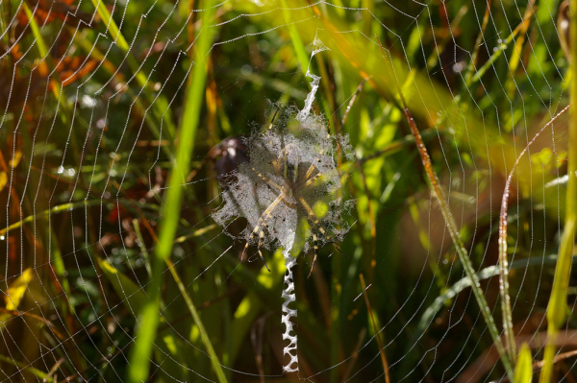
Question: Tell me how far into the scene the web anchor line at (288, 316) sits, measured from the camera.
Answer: 14.7 centimeters

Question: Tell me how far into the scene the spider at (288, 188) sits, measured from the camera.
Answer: 17.5 centimeters

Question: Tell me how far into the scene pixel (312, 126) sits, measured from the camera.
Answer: 16.8 centimeters

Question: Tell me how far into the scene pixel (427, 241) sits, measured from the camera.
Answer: 15.5 centimeters

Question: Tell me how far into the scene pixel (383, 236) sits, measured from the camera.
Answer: 15.6 centimeters

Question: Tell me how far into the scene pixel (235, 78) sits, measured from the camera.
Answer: 18.7 centimeters

